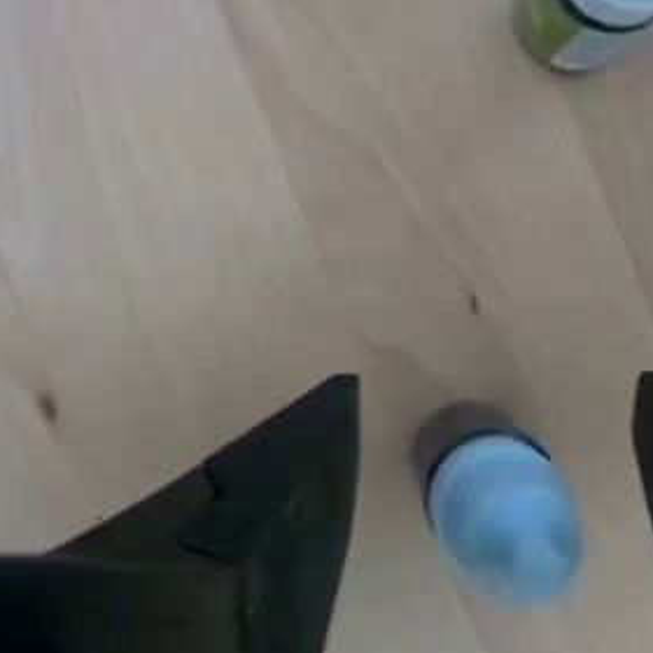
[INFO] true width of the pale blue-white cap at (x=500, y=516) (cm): 2.3
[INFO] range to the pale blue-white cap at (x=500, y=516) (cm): 9.3
